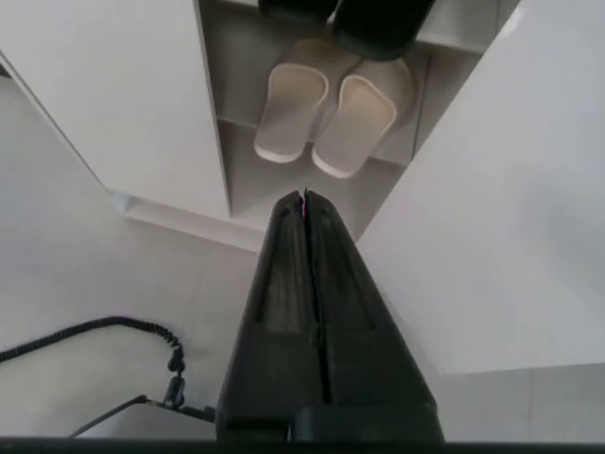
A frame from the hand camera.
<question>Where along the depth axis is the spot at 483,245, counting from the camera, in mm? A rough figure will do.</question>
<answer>540</answer>
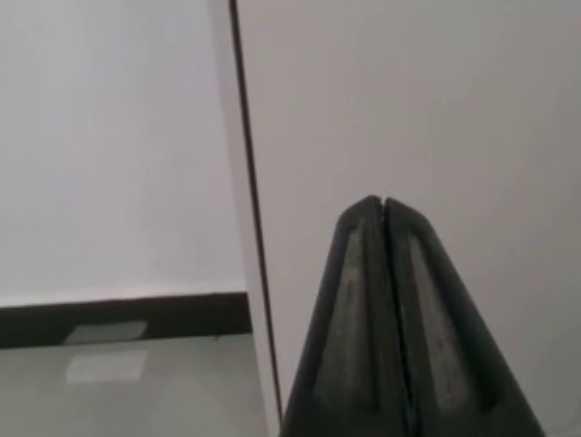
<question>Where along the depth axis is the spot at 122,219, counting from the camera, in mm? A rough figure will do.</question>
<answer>806</answer>
